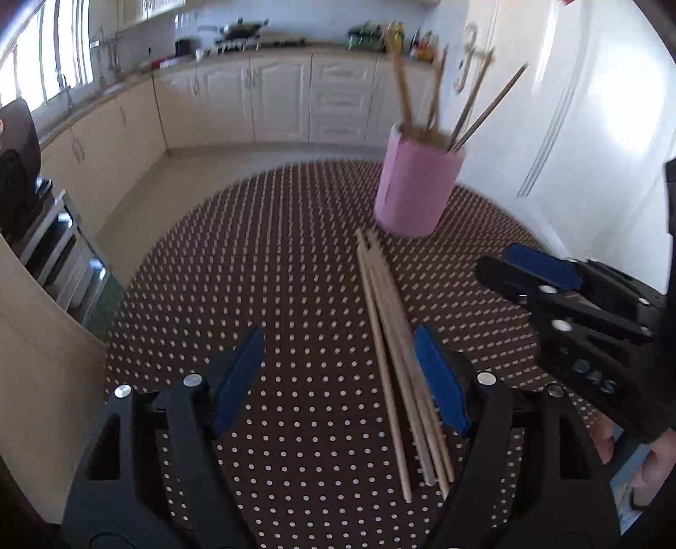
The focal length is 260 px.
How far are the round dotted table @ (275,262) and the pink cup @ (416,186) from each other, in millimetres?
156 mm
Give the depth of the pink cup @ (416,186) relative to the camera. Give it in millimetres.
It's 237 mm away.
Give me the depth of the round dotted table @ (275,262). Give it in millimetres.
Approximately 252 mm.
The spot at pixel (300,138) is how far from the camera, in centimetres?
The spot at pixel (300,138) sits about 169.0 cm away.
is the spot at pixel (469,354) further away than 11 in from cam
No.
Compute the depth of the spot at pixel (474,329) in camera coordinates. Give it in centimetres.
22.0 cm from the camera.
